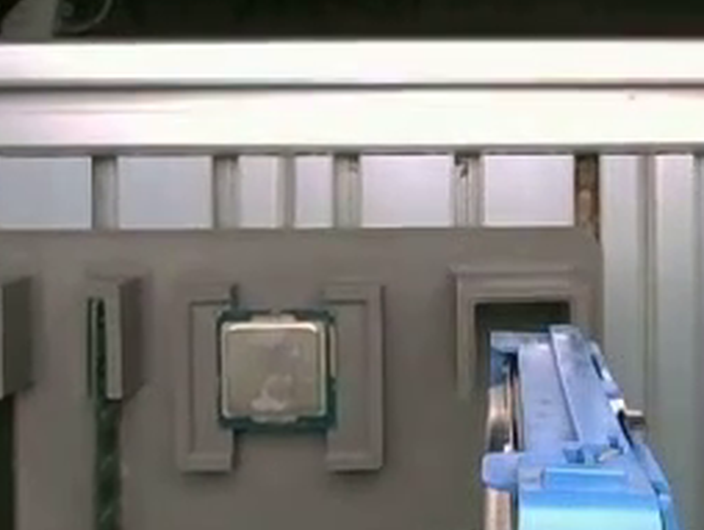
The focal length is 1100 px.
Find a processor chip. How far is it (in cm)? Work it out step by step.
Location: (273, 373)
Endpoints: (217, 370), (333, 370)
Apparent size = 333 − 217 = 116 px
Physical size ≈ 3.6 cm
Depth = focal length × physical size ÷ apparent size = 1100 × 3.6 ÷ 116 = 34.1 cm
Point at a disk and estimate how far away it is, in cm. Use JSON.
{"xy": [580, 514], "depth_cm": 12.8}
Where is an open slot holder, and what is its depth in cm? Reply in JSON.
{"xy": [519, 309], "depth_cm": 33.9}
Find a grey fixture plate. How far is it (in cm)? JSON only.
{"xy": [73, 298], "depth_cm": 34.3}
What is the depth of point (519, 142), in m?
0.362
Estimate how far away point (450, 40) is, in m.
0.361
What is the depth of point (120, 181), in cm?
35.8
